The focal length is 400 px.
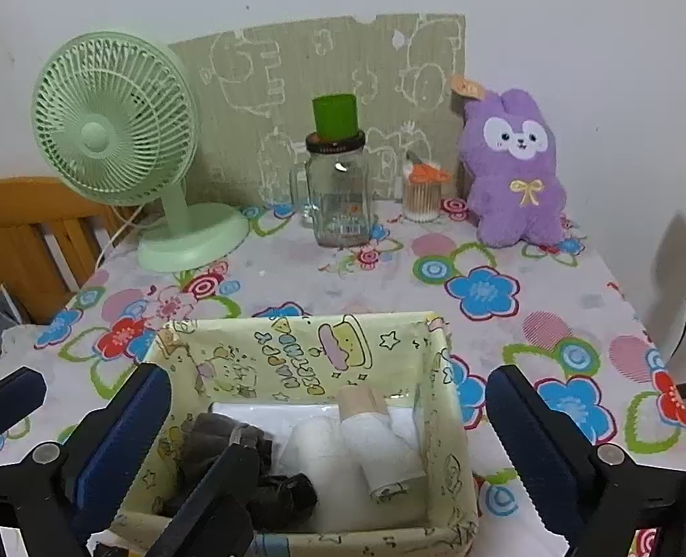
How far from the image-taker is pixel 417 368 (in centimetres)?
28.0

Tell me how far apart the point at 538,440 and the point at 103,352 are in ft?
1.441

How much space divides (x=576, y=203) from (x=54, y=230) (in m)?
1.004

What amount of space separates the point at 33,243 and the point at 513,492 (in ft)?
3.121

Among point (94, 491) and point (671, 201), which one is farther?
point (671, 201)

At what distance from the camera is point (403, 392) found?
0.964 ft

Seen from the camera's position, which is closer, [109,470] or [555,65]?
[109,470]

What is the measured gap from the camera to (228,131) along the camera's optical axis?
0.580 metres

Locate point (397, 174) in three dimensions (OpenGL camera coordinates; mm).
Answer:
(85, 160, -605)

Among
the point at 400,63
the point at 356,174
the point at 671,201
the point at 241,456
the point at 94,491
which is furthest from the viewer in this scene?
the point at 671,201

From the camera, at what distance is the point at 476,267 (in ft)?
1.511

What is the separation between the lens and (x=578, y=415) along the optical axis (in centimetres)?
28.1

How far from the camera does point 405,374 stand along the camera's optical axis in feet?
0.932

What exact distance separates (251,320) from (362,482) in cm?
13.0

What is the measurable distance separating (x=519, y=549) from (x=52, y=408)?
430 millimetres

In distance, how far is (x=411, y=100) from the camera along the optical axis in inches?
21.10

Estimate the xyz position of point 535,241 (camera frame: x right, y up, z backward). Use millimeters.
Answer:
(248, 44, -477)

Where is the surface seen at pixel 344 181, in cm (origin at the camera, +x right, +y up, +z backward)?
(0.2, 11.3, -46.2)

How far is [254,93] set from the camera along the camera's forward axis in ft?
1.781

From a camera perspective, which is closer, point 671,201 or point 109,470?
point 109,470

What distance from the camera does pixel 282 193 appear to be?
2.092 ft

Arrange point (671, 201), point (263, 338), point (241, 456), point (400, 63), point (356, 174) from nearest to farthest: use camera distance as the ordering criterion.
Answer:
1. point (241, 456)
2. point (263, 338)
3. point (356, 174)
4. point (400, 63)
5. point (671, 201)

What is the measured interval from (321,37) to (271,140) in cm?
17.6
